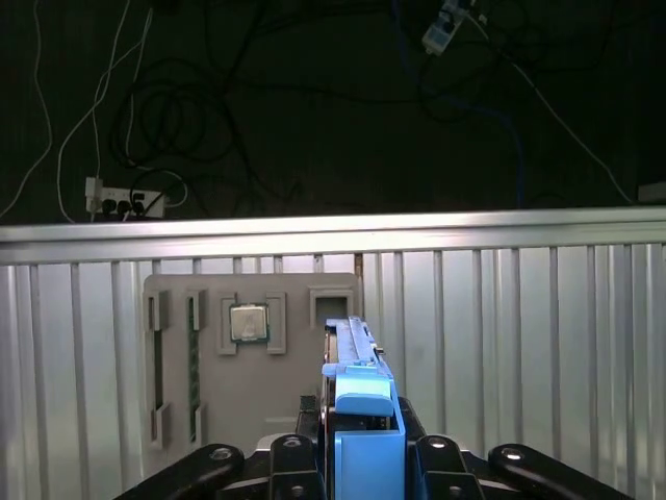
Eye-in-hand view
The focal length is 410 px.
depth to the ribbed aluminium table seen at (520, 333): 41.6 centimeters
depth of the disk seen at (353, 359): 15.9 centimeters
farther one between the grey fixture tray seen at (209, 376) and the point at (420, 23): the point at (420, 23)
